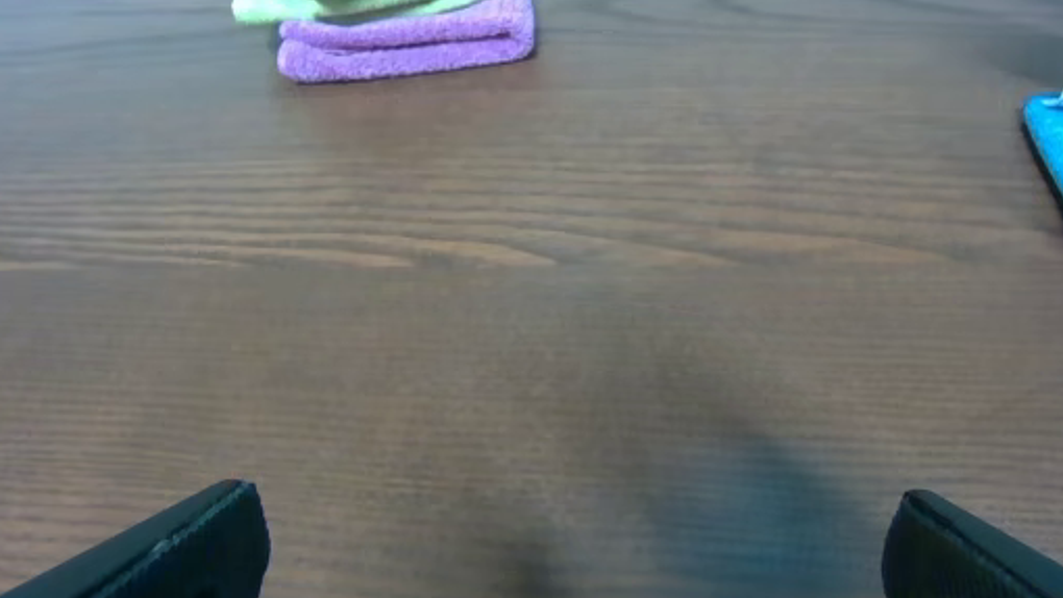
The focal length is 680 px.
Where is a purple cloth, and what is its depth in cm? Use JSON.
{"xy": [470, 38], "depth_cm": 40.5}
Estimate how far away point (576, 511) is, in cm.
20.9
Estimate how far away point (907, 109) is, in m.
0.350
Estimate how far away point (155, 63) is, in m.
0.446
